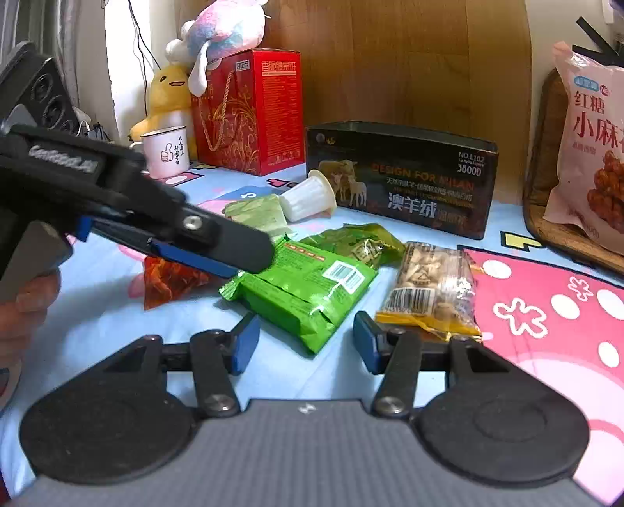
**Question:** How much larger is the depth of the point at x=516, y=75 than that of the peanut bag located at x=433, y=288?
**Answer:** Approx. 10.2 cm

**Question:** What's the distance to the red packet located at x=171, y=277 from the camera position?
**Answer:** Approx. 19.9 cm

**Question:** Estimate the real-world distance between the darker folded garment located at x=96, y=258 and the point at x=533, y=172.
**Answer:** I don't see the darker folded garment anywhere in the frame.

**Question:** Find the white jelly cup and give the pixel.
**Answer:** x=307, y=197

